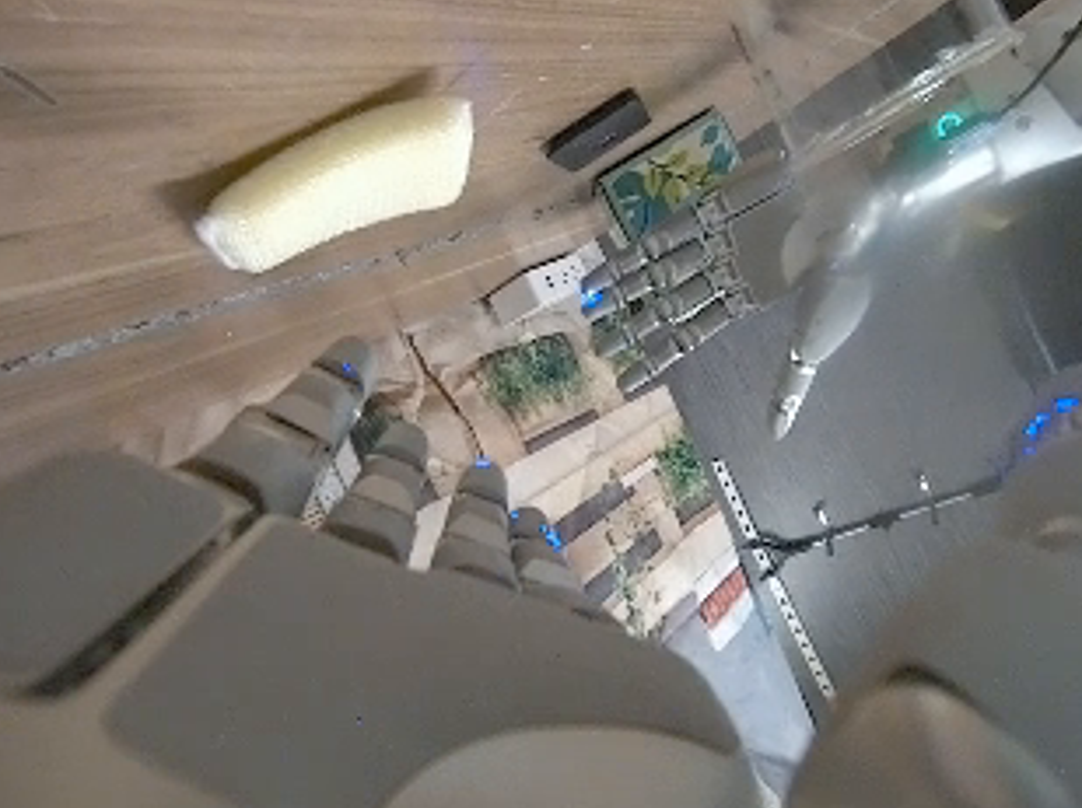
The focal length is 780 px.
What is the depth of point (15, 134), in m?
0.19
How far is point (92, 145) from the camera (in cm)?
21.0
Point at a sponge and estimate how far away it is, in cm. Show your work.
Location: (372, 169)
Edges: (196, 233), (470, 135)
Apparent size = sqrt((470 - 196)**2 + (233 - 135)**2) = 291 px
True size ~ 10.3 cm
Depth = focal length * true size / apparent size = 780 * 10.3 / 291 = 27.6 cm
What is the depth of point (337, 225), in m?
0.31
